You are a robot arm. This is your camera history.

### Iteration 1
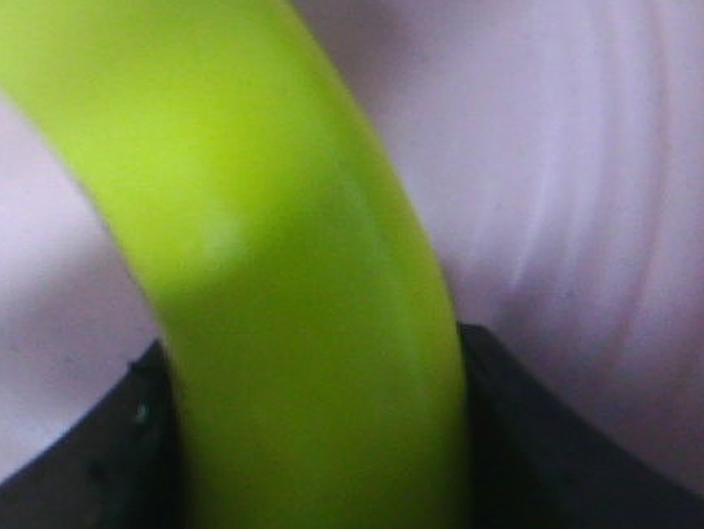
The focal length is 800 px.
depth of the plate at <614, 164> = 0.126 metres
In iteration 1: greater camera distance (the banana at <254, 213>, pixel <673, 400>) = pixel <673, 400>
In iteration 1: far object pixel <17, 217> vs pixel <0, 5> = pixel <17, 217>

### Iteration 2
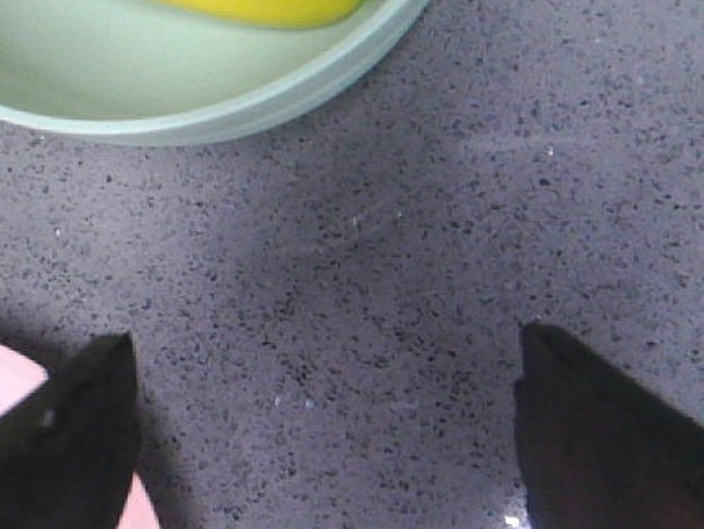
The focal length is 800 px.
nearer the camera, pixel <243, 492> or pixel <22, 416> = pixel <22, 416>
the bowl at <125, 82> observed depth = 0.258 metres
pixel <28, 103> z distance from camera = 0.208 metres
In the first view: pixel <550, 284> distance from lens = 0.129 metres
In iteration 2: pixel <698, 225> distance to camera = 0.264 metres
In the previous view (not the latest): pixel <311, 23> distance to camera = 0.127 metres
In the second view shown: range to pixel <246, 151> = 0.284 metres
